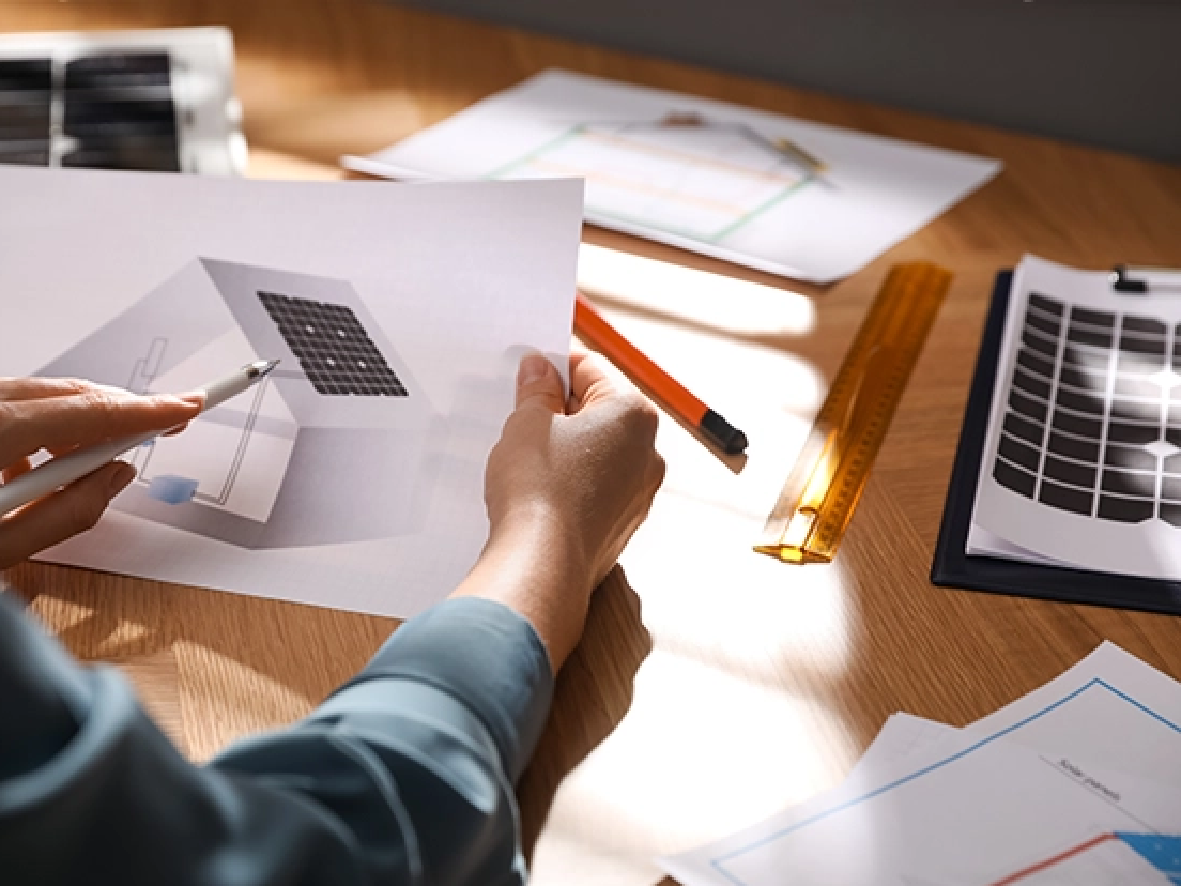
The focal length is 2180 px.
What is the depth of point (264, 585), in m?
0.956
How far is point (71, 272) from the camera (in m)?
1.085
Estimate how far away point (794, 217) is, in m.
1.247
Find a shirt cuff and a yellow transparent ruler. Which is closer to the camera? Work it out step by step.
Shirt cuff: at (471, 670), depth ≈ 82.4 cm
Yellow transparent ruler: at (854, 418), depth ≈ 107.3 cm
Comparison: 82.4 < 107.3
Answer: shirt cuff
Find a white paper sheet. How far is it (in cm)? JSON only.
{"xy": [285, 431], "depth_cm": 100.8}
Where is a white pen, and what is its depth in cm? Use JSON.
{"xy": [101, 452], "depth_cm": 96.7}
